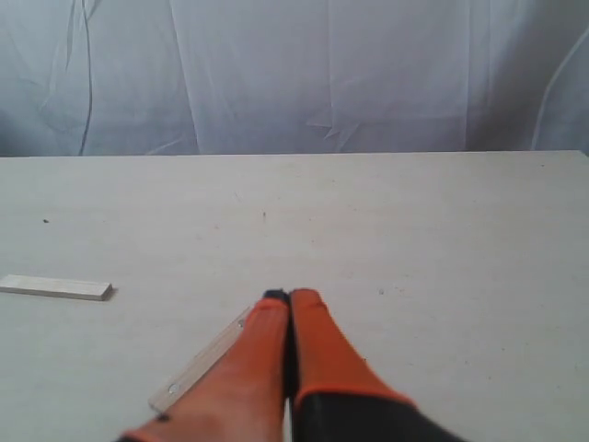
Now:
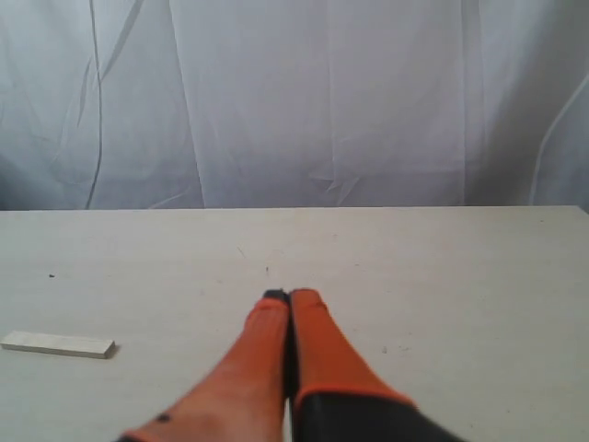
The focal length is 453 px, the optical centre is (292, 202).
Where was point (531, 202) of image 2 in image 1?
[533, 148]
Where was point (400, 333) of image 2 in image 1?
[397, 276]
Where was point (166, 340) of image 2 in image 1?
[163, 283]
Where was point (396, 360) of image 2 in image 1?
[392, 301]
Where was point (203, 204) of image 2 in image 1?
[199, 151]
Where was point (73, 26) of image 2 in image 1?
out of view
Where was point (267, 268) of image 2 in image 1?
[264, 214]
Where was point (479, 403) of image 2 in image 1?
[474, 341]
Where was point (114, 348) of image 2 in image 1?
[111, 291]
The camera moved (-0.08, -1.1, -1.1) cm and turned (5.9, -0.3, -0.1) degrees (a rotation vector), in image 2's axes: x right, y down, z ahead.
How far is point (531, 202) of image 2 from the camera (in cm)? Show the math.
Same point in image 1: (533, 148)
Lens distortion: small
With the camera's turn undone = (533, 148) rotated by (-5.9, 0.3, 0.1) degrees = (534, 195)
Disparity in y = 195 - 202 = -7 px, too small to triangulate
Depth ≈ 80.8 cm
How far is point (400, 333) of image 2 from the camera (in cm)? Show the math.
Same point in image 1: (397, 276)
Lens distortion: small
With the camera's turn undone = (397, 276) rotated by (-5.9, 0.3, 0.1) degrees = (402, 325)
Disparity in y = 325 - 333 = -8 px, too small to triangulate
Depth ≈ 44.6 cm
